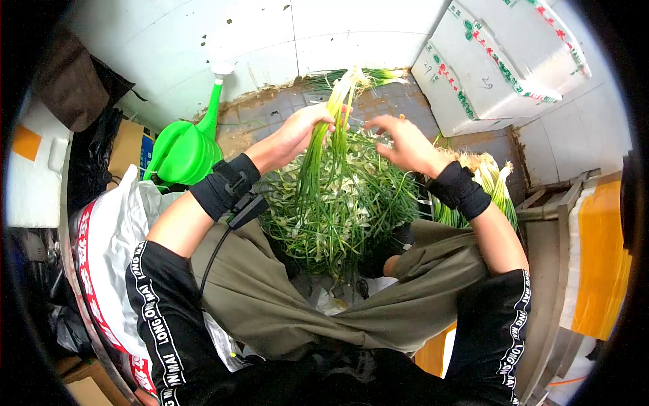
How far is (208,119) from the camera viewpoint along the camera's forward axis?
24.91 inches

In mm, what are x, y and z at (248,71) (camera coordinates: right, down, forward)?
(-287, -508, 650)

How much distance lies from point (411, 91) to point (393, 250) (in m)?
0.760

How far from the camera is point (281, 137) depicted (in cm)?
26.8

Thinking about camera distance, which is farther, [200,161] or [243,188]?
[200,161]

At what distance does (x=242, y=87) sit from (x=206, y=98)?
16.1 centimetres

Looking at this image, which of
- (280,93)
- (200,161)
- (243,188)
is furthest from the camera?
(280,93)

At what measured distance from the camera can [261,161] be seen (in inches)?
10.72

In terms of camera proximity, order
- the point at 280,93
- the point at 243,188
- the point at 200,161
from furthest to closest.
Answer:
1. the point at 280,93
2. the point at 200,161
3. the point at 243,188

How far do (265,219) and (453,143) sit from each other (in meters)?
0.908

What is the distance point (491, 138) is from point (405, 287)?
1065mm

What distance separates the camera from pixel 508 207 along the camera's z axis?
0.529 metres

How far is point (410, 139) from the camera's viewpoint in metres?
0.293

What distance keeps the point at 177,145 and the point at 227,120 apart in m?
0.313

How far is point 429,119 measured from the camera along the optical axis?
83.7 cm

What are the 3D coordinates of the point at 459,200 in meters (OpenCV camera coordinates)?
(0.208, -0.003, 0.263)

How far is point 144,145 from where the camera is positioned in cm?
55.9

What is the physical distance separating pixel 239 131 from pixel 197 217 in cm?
71.4

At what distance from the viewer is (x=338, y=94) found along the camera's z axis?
28.0cm

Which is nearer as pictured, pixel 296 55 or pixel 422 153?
pixel 422 153

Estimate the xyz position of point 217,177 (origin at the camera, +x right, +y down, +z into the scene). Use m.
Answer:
(-0.138, -0.033, 0.248)

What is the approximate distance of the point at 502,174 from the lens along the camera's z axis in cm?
50.3
